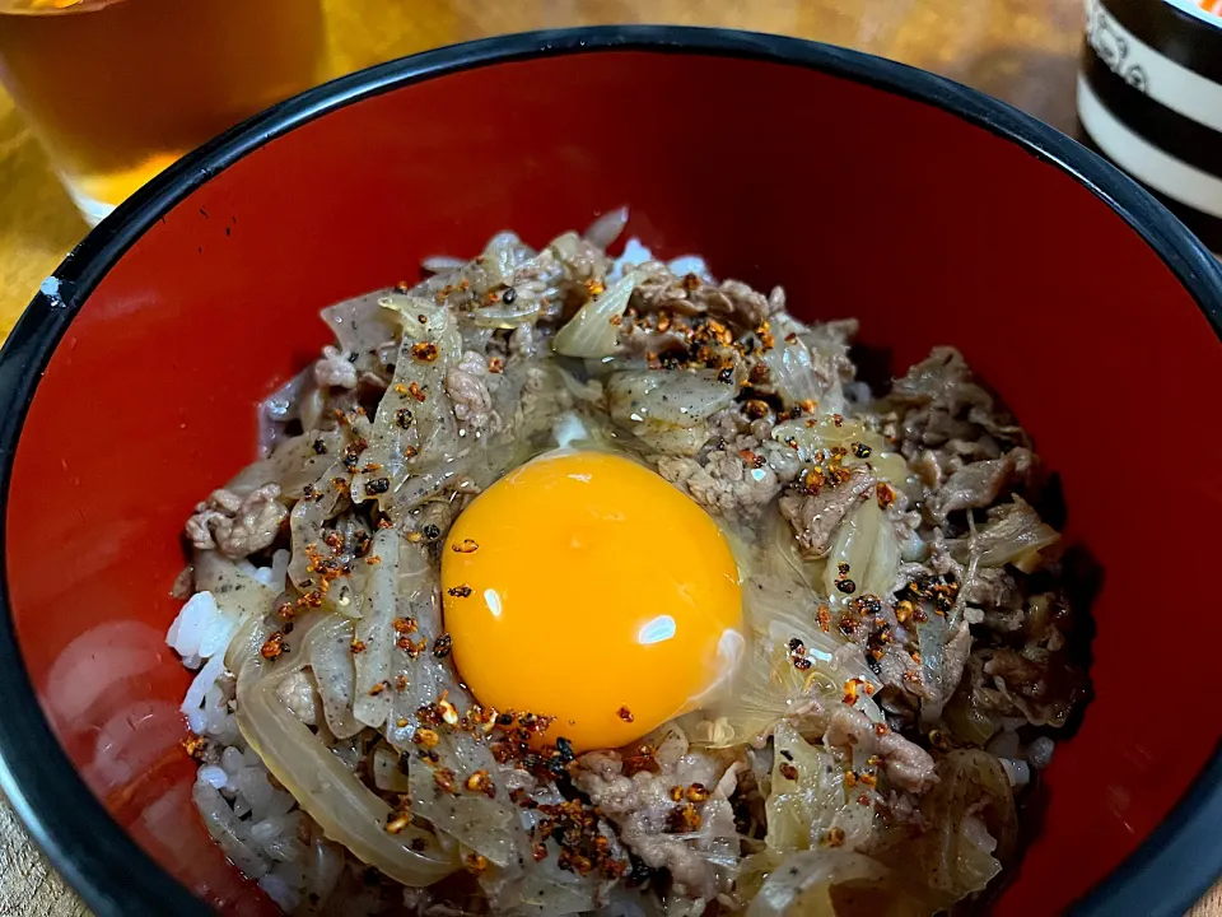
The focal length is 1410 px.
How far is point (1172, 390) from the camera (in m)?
0.18
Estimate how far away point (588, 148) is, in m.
0.22
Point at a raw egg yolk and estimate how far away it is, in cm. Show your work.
Location: (589, 597)
Edges: (452, 529), (730, 664)
Size in pixels = sqrt((730 - 452)**2 + (664 - 529)**2) = 309 px
Actual size ~ 4.0 cm
Distance = focal length * actual size / size in pixels = 1410 * 4.0 / 309 = 18.3 cm
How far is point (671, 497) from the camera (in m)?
0.19
